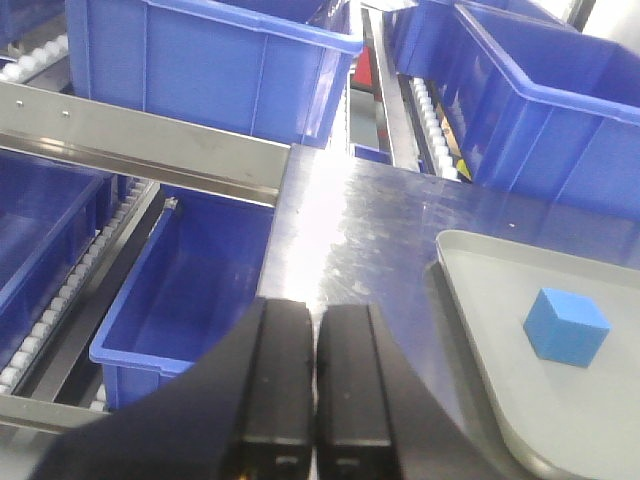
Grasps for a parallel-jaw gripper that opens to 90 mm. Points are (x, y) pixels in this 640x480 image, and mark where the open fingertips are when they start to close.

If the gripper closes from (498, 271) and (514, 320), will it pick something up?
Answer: No

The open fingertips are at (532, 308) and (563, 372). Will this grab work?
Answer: Yes

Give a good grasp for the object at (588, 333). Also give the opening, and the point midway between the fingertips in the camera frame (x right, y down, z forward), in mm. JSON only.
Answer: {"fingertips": [[505, 335], [608, 349]], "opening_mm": 77, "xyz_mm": [165, 82, 333]}

